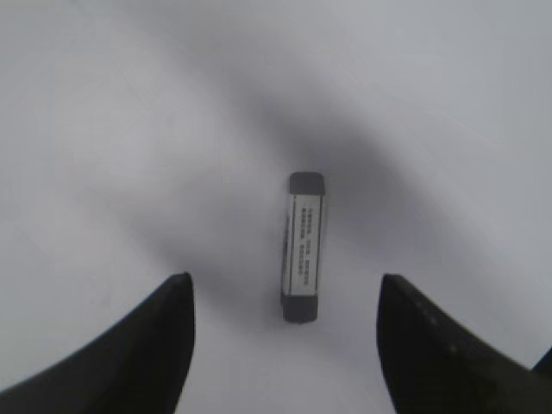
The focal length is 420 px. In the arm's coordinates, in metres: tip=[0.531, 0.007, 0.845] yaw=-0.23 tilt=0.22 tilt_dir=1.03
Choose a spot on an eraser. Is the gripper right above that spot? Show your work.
Eraser: at (307, 190)
Going straight down, the gripper lands at: (270, 237)
Error right in the picture ≈ 0.015 m
Error up in the picture ≈ 0.022 m
Picture right, in the arm's axes = (cos(yaw), sin(yaw)) = (cos(-0.23), sin(-0.23)) = (0.974, -0.228)
Picture up, in the arm's axes = (-sin(yaw), cos(yaw)) = (0.228, 0.974)
Move = error right * picture right + error up * picture up = 0.015 * (0.974, -0.228) + 0.022 * (0.228, 0.974) = (0.020, 0.018) m
Goal = tip + move = (0.531, 0.007) + (0.020, 0.018) = (0.551, 0.025) m
Length of the move = sqrt(0.020^2 + 0.018^2) = 0.027 m
Lined up (within 0.02 m)? 0.027 >= 0.02, so no
